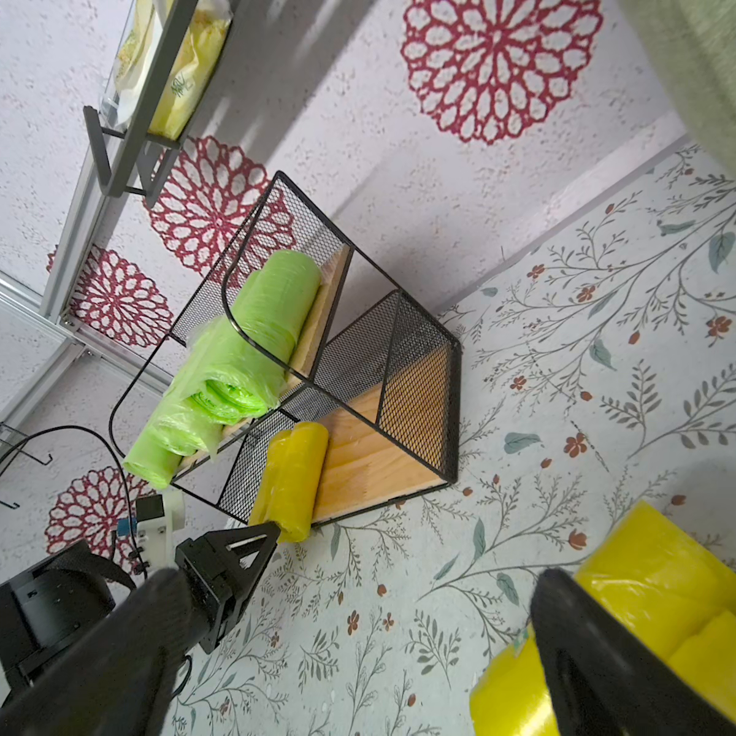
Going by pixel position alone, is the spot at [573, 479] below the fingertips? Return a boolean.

false

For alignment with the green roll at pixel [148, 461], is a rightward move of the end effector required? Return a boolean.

false

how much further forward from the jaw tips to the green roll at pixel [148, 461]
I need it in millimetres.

282 mm

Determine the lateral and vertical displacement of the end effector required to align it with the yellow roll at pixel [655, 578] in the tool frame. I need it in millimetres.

127 mm to the right; 70 mm down

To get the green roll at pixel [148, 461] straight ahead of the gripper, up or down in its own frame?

down

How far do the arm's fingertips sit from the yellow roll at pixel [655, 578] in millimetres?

156 mm

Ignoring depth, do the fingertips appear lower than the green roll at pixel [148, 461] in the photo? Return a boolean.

true

